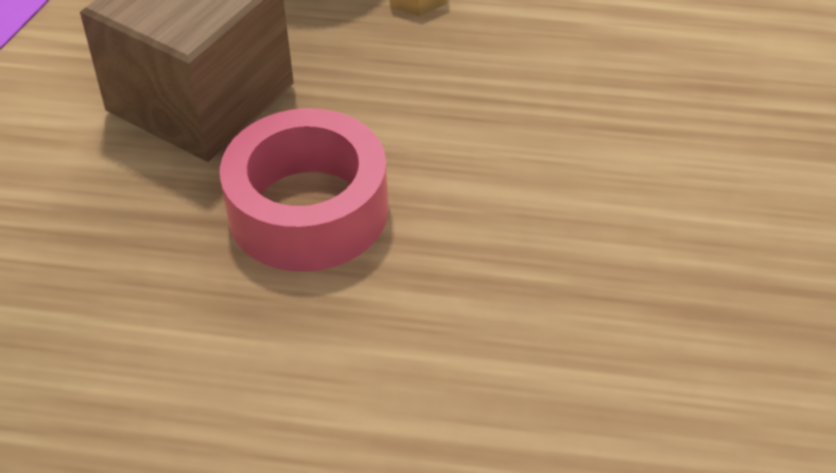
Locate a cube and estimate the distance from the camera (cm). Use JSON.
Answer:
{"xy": [189, 65], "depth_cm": 39.9}

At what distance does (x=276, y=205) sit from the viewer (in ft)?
1.28

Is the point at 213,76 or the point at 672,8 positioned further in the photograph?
the point at 672,8

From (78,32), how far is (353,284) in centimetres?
14.8

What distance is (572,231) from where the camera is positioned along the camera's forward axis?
40.7cm

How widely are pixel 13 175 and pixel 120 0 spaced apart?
0.06 m

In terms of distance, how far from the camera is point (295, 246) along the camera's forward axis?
1.286 feet

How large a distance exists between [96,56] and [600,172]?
15.6cm

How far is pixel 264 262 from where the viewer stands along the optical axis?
40.1 cm

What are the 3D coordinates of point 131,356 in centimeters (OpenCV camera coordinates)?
(-7.7, 3.2, 38.1)

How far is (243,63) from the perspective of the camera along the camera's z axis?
42.2cm

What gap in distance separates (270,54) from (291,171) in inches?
1.49

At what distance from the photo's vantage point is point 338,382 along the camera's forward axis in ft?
1.23

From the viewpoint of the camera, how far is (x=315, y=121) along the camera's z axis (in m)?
0.41

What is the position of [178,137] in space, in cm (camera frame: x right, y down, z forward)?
(-7.3, -3.0, 42.9)

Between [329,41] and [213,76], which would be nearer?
[213,76]

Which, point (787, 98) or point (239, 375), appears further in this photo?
point (787, 98)

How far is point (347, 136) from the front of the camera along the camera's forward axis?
1.341 feet
